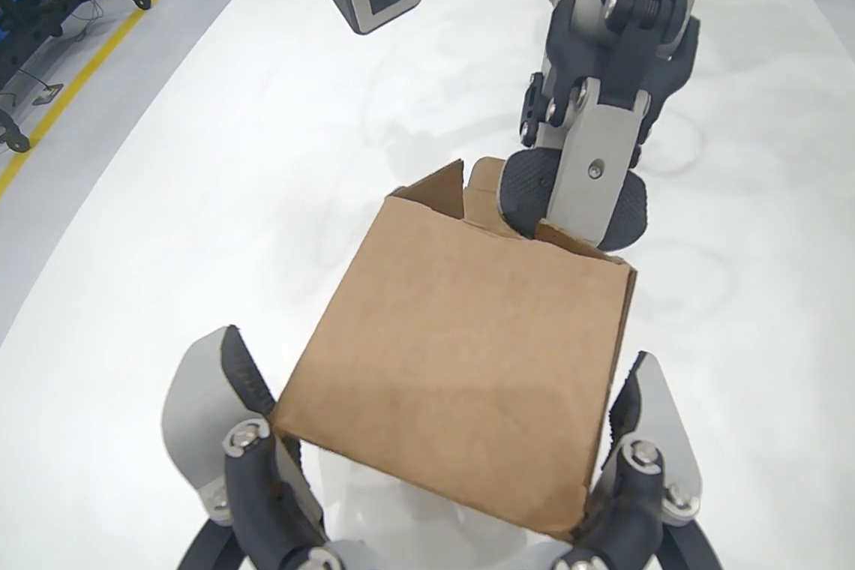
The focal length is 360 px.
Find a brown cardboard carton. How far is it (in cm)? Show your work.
Pixel: (459, 360)
Edges: (343, 278), (609, 384)
Size in pixels = √((609 − 343)² + (384 − 278)²) = 286 px
Real size ≈ 7.7 cm
Depth = focal length × real size / size in pixels = 360 × 7.7 / 286 = 9.7 cm
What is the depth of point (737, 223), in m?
0.21
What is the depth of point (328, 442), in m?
0.08
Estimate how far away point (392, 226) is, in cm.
11.0
